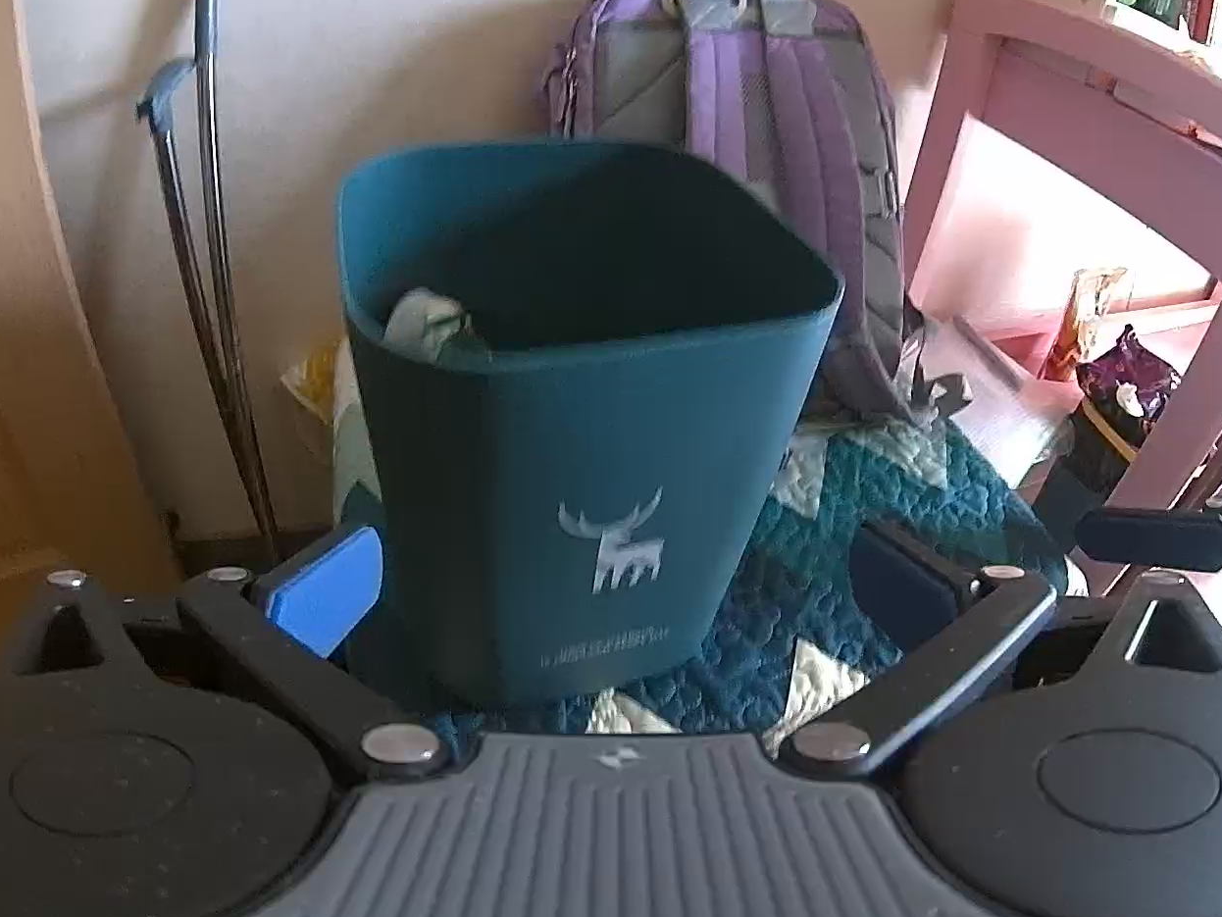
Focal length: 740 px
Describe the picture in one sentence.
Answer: A gripper with blue pads faces a teal bin with a white deer-like logo standing on a patterned teal quilted fabric, with a purple and grey backpack behind it and pink furniture to the right.
I need to know which is nearer the camera, the purple wrapper at (x=1125, y=374) or the purple backpack at (x=750, y=119).
Answer: the purple backpack
Quick question, how long is the teal bin at (x=594, y=384), in centimeters? Round it. Say it as you would aloud.
Answer: thirty-four centimetres
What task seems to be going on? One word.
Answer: Tidying
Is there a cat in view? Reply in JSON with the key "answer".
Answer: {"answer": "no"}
